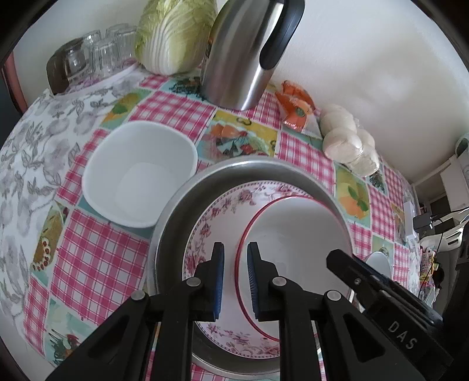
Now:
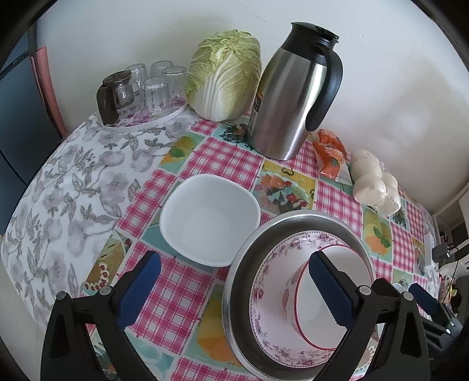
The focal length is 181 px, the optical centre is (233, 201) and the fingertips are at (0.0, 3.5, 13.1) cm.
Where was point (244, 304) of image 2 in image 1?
[177, 277]
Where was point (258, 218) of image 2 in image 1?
[194, 166]
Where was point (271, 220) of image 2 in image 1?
[210, 168]
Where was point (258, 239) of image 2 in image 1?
[193, 190]
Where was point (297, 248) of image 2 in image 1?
[249, 203]
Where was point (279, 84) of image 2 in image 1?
[232, 27]
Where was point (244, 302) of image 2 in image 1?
[177, 273]
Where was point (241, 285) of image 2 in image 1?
[174, 252]
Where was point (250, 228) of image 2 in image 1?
[184, 179]
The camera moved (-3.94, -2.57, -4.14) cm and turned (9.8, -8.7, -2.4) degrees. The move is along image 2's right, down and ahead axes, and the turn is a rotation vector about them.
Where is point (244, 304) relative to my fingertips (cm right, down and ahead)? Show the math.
Match in image 1: (177, 277)
Lens distortion: too large to triangulate
Depth by eye ≈ 16.1 cm
Right of the camera ≈ 1.1 cm
Down from the camera ≈ 10.4 cm
Offset = (right, down, depth) - fingertips = (1.1, 10.4, 16.1) - (0.0, 3.5, 13.1) = (1.1, 6.9, 3.0) cm
Between the fingers? no
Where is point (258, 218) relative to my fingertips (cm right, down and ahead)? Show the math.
Match in image 1: (194, 166)
Lens distortion: small
Without the rotation = (194, 166) rotated by (-9.8, 8.7, 2.4) degrees = (223, 197)
Disparity in x = 223 - 258 = -35 px
Pixels from centre = 223 - 233 = -10 px
Depth = (focal length × move right - pixels from centre × move ahead) / disparity = (181 × (-3.94) - (-10) × (-4.14)) / (-35) = (-713.14 - 41.4) / (-35) = -754.54 / (-35) = 21.6 cm
Right of the camera = (x - centre x) × depth / focal length = (258 - 233) × 21.6 / 181 = 3.0 cm
Down from the camera = (y - centre y) × depth / focal length = (218 - 201) × 21.6 / 181 = 2.0 cm
Offset = (right, down, depth) - fingertips = (3.0, 2.0, 21.6) - (0.0, 3.5, 13.1) = (3.0, -1.5, 8.5) cm
Between the fingers? no
